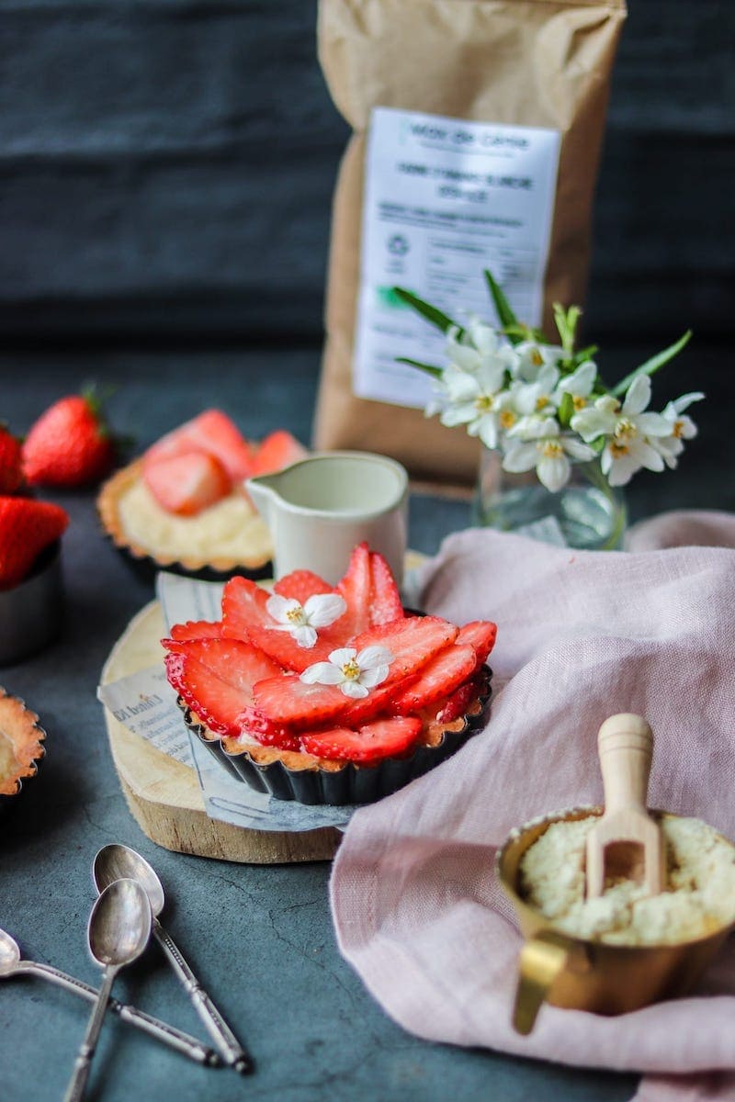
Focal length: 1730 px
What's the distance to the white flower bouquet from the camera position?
Its depth is about 24.6 in.

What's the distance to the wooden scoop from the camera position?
Its depth is about 19.4 in.

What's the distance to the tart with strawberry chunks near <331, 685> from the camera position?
Its depth is about 21.7 in.

